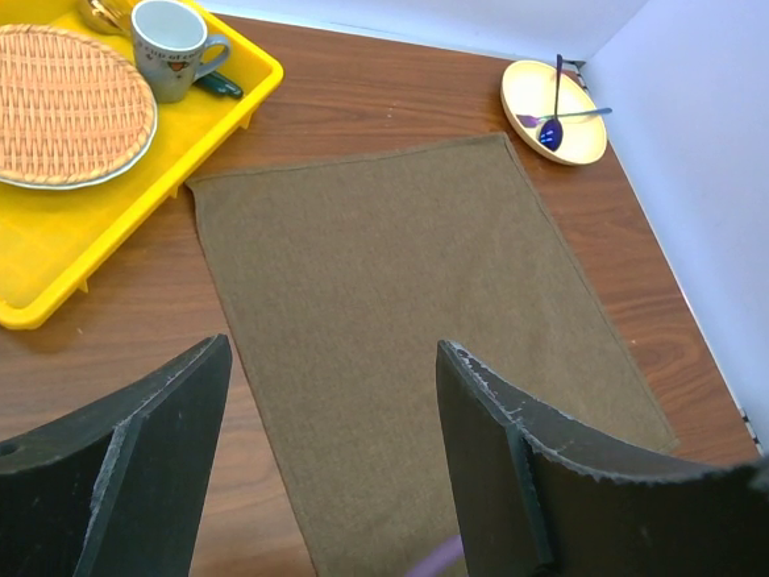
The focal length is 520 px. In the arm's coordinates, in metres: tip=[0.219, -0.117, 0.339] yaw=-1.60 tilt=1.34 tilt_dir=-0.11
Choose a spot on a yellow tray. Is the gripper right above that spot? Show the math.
Yellow tray: at (13, 250)
Spot straight below the gripper: (201, 469)
Error right in the picture: about -0.179 m
Error up in the picture: about 0.164 m
Picture right, in the arm's axes = (cos(yaw), sin(yaw)) = (cos(-1.60), sin(-1.60)) = (-0.029, -1.000)
Picture up, in the arm's axes = (-sin(yaw), cos(yaw)) = (1.000, -0.029)
Move = error right * picture right + error up * picture up = -0.179 * (-0.029, -1.000) + 0.164 * (1.000, -0.029) = (0.169, 0.174) m
Target = tip + move = (0.219, -0.117) + (0.169, 0.174) = (0.388, 0.057) m
Length of the move = sqrt(0.169^2 + 0.174^2) = 0.243 m
Lined up (within 0.02 m)? 0.243 >= 0.02, so no
